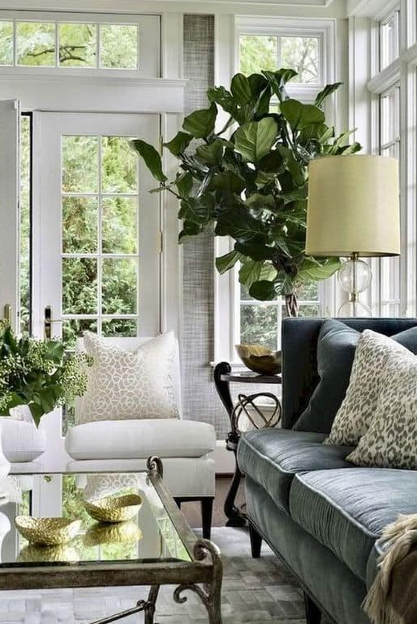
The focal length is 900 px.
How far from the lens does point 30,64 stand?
552 cm

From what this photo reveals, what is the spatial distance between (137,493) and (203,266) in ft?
10.2

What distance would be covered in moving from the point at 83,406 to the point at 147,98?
2181mm

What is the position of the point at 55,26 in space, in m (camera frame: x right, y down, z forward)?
(-0.94, -1.76, 5.54)

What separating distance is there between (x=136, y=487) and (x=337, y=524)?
79cm

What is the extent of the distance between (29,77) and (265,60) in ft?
4.93

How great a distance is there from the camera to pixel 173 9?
558 cm

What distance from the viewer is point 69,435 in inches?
158

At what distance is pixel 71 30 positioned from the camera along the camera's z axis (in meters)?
5.56

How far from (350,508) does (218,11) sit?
4227mm

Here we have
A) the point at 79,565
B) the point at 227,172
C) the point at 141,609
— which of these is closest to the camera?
the point at 79,565

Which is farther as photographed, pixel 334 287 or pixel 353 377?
pixel 334 287

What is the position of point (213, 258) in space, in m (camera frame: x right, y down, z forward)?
(0.03, -0.33, 5.64)

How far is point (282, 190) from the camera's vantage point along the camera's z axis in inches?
194

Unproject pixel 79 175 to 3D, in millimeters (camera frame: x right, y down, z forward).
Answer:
(-792, -842, 5538)

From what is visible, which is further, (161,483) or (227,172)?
(227,172)

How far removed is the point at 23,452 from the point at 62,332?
153cm

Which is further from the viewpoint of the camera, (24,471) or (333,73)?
(333,73)

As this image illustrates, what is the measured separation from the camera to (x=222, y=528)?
13.5ft

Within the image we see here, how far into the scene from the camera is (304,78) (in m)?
5.83

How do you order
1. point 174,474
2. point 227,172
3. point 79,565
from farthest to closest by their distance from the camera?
1. point 227,172
2. point 174,474
3. point 79,565

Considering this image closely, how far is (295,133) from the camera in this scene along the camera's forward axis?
4.94 metres

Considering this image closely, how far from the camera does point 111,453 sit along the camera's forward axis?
3.97 metres
